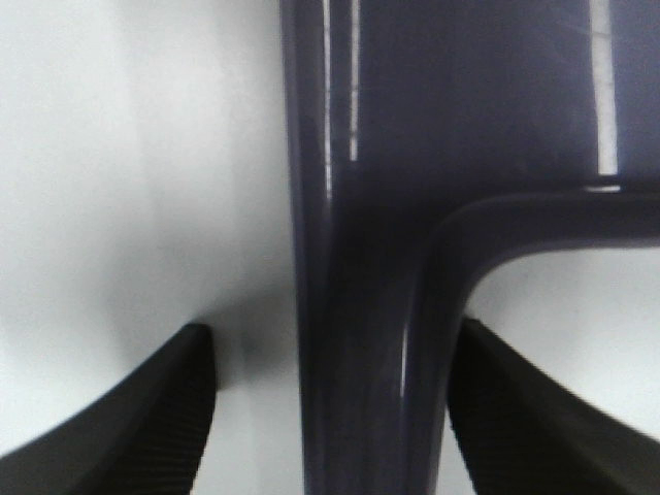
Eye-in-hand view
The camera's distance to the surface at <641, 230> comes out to 11.3 centimeters.
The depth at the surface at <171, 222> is 11.9 centimeters.
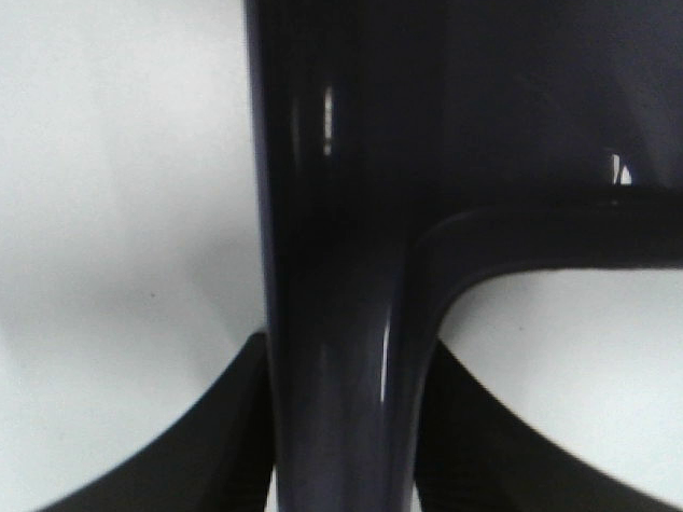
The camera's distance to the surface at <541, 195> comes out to 12.1 centimeters.
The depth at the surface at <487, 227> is 12.4 centimeters.
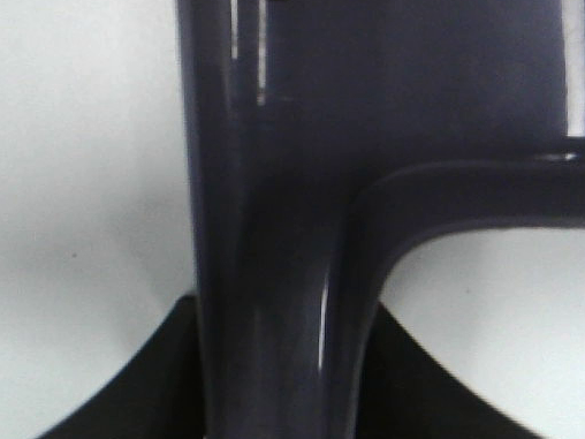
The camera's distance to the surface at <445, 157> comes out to 12.2 centimeters.
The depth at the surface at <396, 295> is 13.2 centimeters.
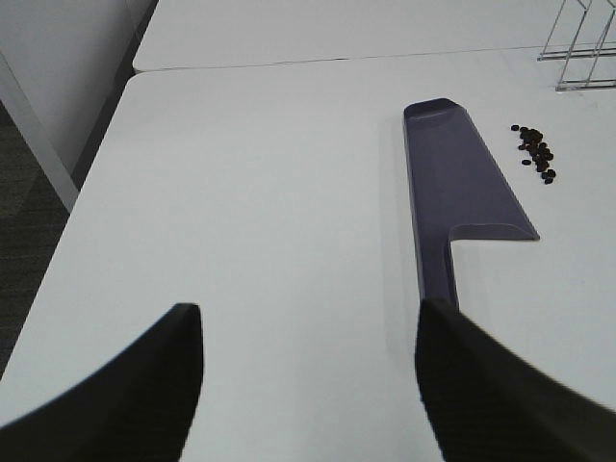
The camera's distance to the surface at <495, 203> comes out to 48.9 centimeters.
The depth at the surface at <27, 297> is 139.5 centimeters.
